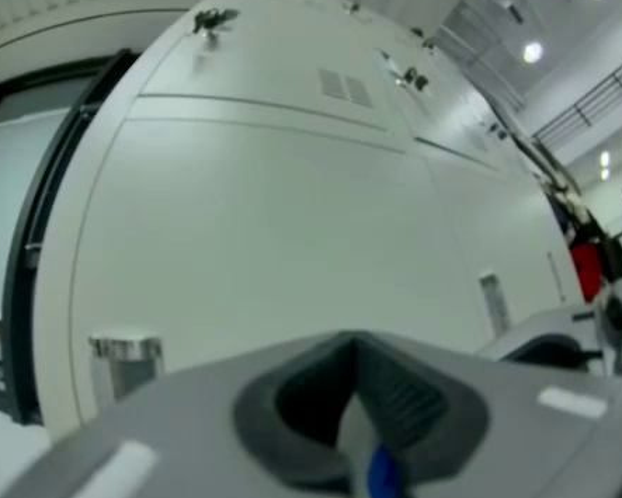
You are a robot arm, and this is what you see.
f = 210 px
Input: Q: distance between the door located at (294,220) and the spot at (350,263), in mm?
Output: Roughly 46 mm
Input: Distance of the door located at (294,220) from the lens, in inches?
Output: Roughly 5.4 in
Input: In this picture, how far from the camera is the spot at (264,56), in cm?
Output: Roughly 19.1 cm
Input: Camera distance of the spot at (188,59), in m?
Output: Roughly 0.160 m
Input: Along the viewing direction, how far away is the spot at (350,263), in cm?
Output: Roughly 13.9 cm
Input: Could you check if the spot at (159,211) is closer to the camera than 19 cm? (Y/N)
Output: Y
